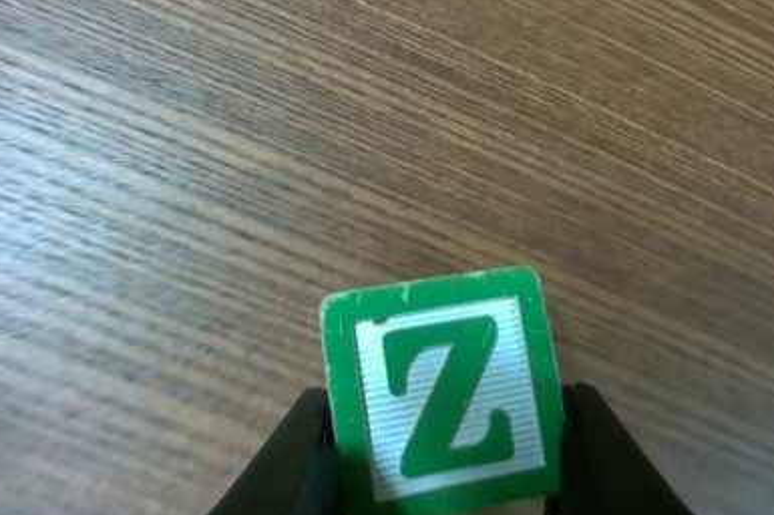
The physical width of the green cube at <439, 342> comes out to 1.2 in.
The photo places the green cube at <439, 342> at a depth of 3.6 in.
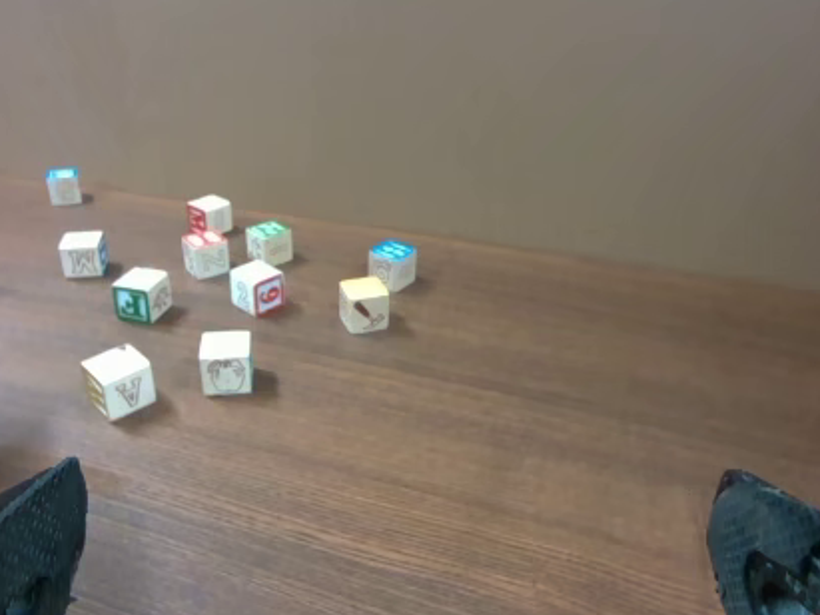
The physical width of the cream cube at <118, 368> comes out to 1.6 in.
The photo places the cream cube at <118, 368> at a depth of 15.0 in.
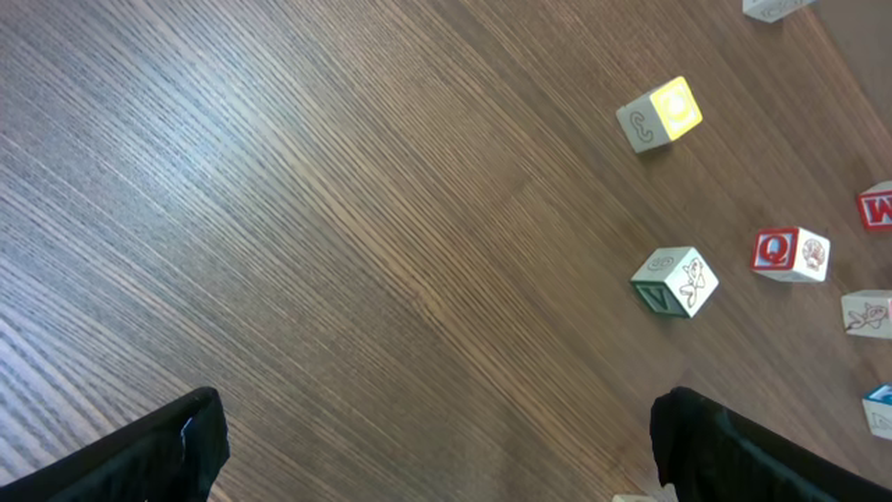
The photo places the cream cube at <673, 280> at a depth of 10.1 in.
